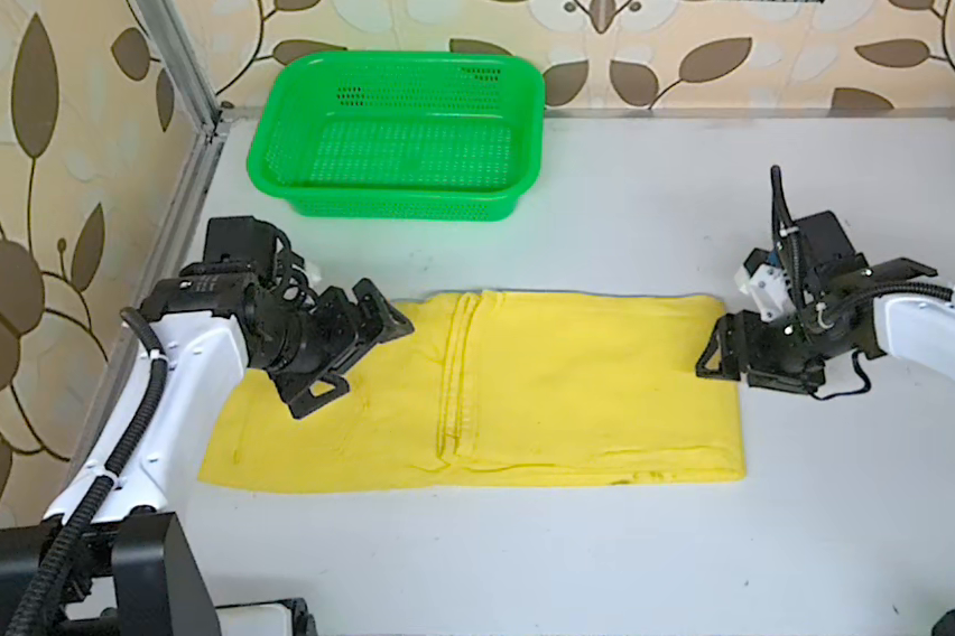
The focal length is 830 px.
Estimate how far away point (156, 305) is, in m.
0.594
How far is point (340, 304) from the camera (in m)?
0.760
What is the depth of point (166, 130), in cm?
118.0
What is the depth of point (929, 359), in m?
0.641
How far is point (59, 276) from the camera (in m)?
0.925
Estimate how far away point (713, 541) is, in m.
0.883
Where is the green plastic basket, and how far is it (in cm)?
(345, 133), 120.5 cm
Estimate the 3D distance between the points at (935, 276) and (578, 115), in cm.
67.7
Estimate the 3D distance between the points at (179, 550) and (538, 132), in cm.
72.9
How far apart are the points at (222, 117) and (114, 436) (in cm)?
85.6
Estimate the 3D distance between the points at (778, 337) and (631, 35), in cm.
51.2
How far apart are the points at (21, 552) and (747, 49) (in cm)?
102.3
